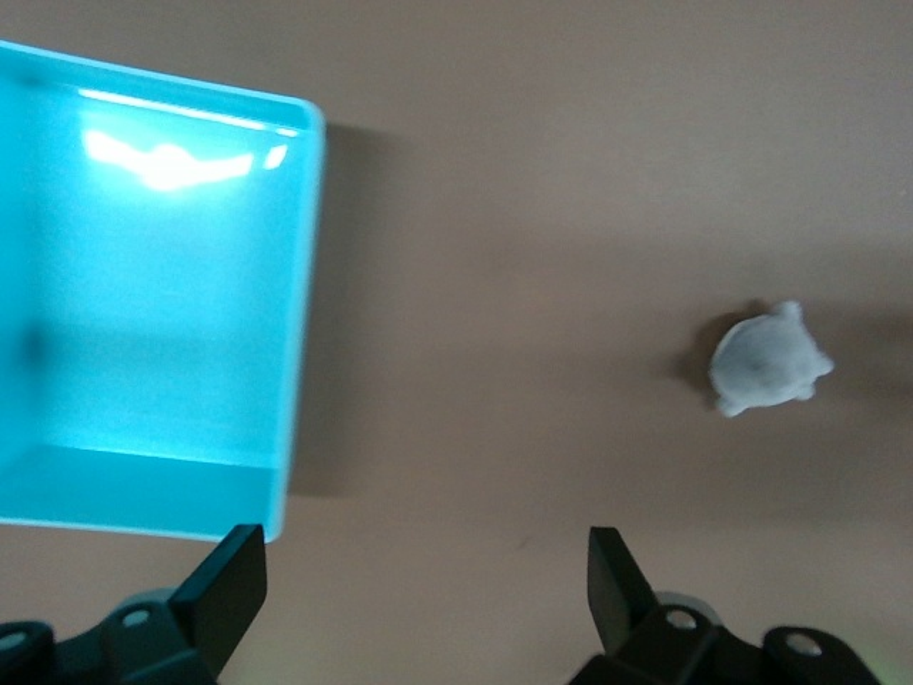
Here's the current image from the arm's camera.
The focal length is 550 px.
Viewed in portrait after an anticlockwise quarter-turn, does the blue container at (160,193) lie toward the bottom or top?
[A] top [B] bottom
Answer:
B
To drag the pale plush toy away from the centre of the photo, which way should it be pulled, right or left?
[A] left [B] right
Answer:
B
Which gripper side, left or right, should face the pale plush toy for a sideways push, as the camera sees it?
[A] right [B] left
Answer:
A
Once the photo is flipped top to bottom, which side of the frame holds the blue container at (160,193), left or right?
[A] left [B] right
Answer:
A
